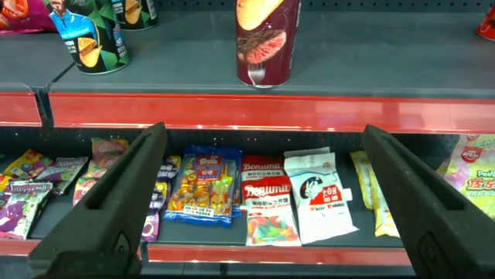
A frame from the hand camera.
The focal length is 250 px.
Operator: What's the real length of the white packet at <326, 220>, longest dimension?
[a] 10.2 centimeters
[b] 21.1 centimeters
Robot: [b] 21.1 centimeters
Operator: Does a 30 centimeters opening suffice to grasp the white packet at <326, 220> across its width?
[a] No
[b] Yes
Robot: [b] Yes
